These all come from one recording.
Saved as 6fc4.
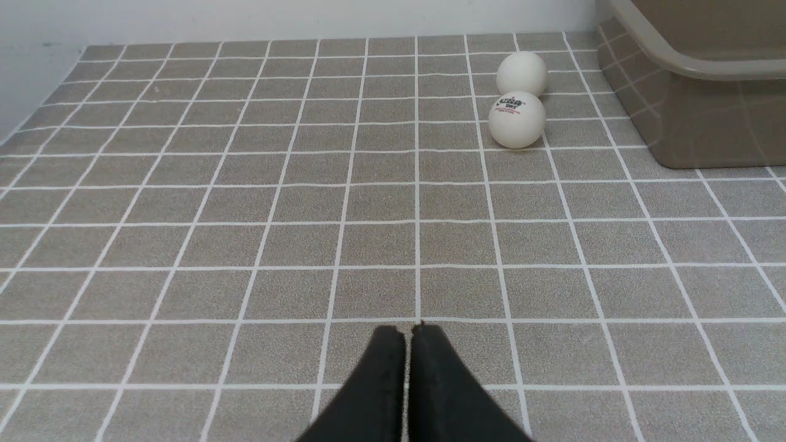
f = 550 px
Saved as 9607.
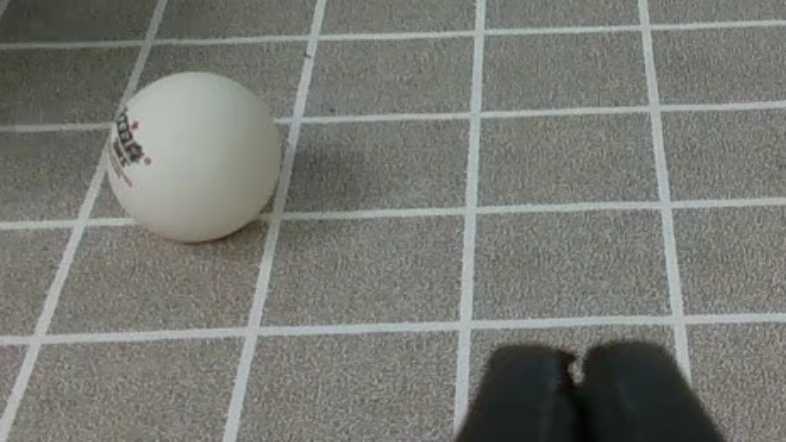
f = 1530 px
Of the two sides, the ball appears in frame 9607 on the left.
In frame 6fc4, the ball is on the right.
